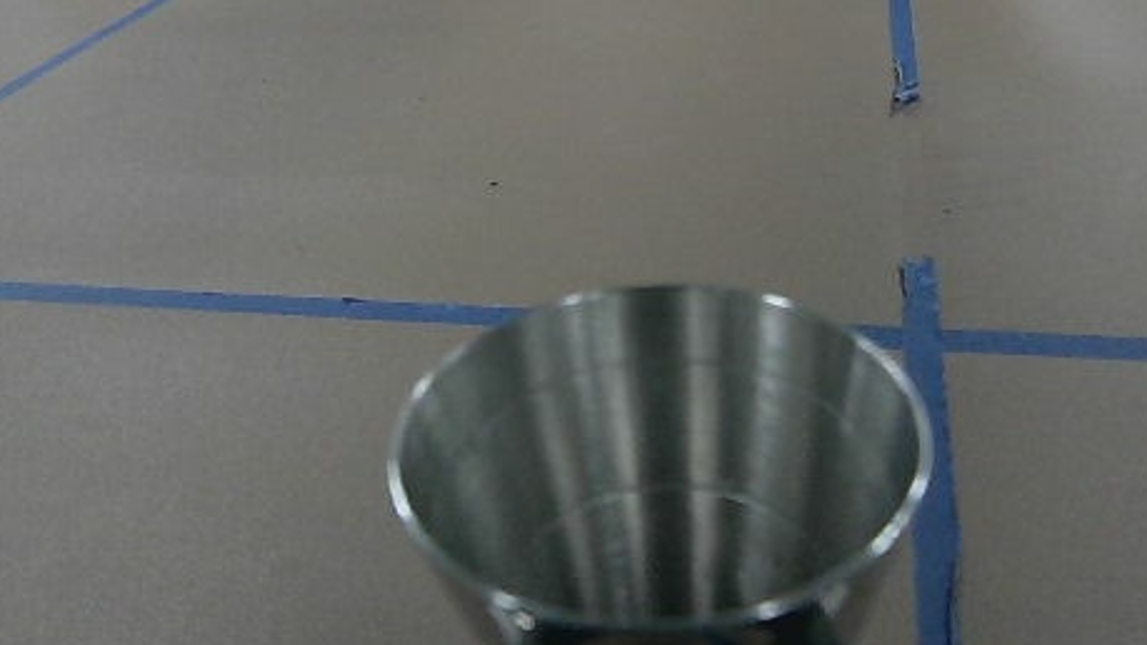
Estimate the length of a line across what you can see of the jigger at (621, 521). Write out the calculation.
True size ≈ 4.4 cm
Opposite edges: (403, 521), (908, 521)
Apparent size = 908 - 403 = 505 px
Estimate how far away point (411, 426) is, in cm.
11.0
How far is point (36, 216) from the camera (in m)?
0.419
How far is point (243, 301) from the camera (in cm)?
35.6
